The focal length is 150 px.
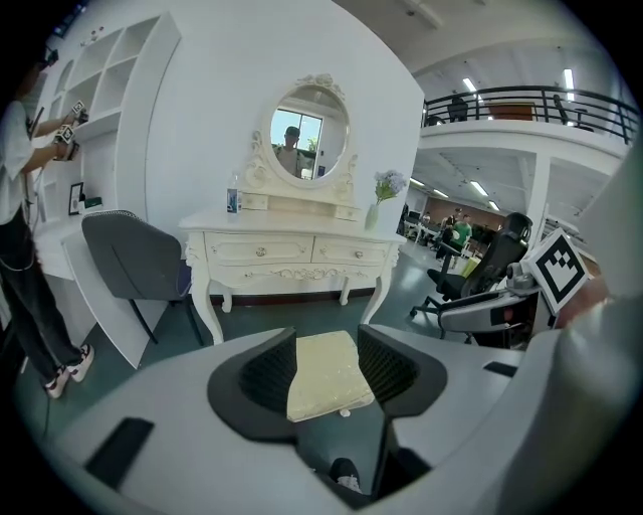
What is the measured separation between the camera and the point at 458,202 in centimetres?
437.6

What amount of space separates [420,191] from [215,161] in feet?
20.019

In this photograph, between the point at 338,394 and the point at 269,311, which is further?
the point at 269,311

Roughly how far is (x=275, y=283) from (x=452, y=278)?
151.7cm

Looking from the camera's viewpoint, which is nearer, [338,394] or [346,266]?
[338,394]

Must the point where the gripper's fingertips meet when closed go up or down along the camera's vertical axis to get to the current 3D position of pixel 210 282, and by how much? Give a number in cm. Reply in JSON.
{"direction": "down", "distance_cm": 5.6}

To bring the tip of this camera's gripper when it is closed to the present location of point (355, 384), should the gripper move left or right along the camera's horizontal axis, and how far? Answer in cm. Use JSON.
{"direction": "right", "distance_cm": 8.0}

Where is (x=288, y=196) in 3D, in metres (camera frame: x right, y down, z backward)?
(-0.190, -0.301, -0.748)

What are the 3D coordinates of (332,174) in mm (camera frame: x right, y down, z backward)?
(40, -487, -858)

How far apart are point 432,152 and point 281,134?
3627 mm

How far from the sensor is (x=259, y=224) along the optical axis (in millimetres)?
490

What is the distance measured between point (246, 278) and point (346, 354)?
452 millimetres

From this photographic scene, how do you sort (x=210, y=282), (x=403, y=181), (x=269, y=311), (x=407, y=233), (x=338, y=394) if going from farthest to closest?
(x=407, y=233)
(x=269, y=311)
(x=403, y=181)
(x=210, y=282)
(x=338, y=394)

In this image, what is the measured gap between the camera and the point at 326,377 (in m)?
0.377

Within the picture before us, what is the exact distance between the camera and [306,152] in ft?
2.563

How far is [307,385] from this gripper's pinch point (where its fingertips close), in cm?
39.3

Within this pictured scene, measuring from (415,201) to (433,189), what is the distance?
796mm

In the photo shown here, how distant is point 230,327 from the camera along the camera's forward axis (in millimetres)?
865

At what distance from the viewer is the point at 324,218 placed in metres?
0.791

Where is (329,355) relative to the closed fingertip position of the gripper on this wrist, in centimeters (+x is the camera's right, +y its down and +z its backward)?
(0.4, 28.2, -34.0)

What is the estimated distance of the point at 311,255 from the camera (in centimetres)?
61.6

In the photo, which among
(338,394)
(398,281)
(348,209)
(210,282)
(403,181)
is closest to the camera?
(338,394)

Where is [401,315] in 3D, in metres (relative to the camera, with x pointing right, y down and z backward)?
(0.723, 0.579, -1.305)

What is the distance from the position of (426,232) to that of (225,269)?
592.0 centimetres

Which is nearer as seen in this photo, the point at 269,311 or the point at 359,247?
the point at 359,247

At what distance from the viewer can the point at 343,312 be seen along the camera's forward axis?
124.4 cm

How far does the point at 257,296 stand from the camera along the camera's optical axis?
42.31 inches
